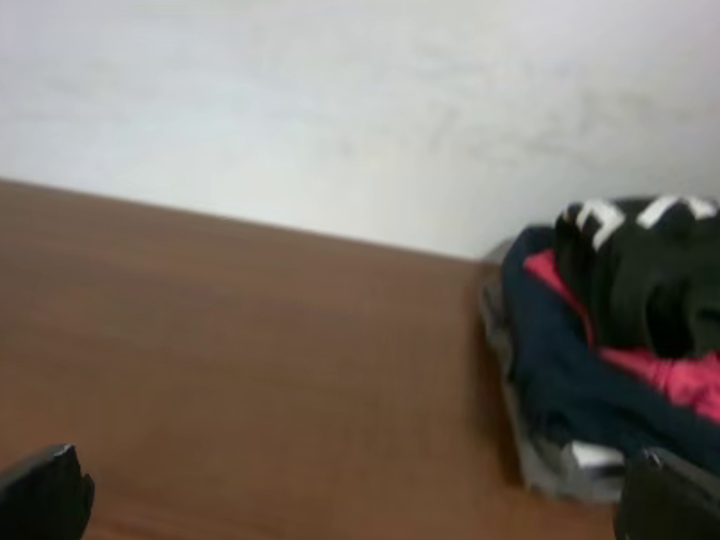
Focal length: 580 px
Please compare the spot at <645, 528> and the spot at <13, 58> and say which is nearer to the camera.
Options: the spot at <645, 528> | the spot at <13, 58>
Answer: the spot at <645, 528>
how far away is the spot at <304, 451> from the camera in this shot
Options: 148.6 cm | 56.7 cm | 35.1 cm | 91.8 cm
Answer: 35.1 cm
What is the direct line distance between the spot at <304, 451> and the spot at <635, 93>?
Options: 87.5 cm | 22.4 cm | 44.3 cm | 172.8 cm
Answer: 44.3 cm
How far is the spot at <635, 93> from me, looking through this camera?
Options: 113.5 cm | 238.1 cm | 54.1 cm
Answer: 54.1 cm
Of the spot at <442, 261> and the spot at <263, 310>, which lies nearer to the camera?
Options: the spot at <442, 261> | the spot at <263, 310>
Answer: the spot at <263, 310>
